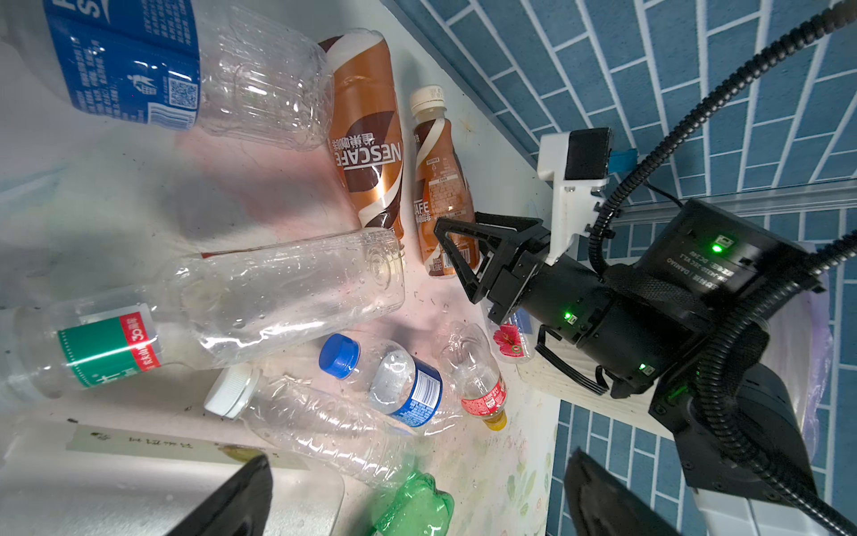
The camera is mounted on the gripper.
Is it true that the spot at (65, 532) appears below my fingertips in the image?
Yes.
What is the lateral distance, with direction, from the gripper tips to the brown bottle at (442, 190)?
It's 25 millimetres to the right.
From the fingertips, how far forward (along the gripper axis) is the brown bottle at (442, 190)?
The brown bottle at (442, 190) is 214 millimetres ahead.
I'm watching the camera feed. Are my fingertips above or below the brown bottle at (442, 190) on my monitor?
The fingertips appear below the brown bottle at (442, 190) in the image.
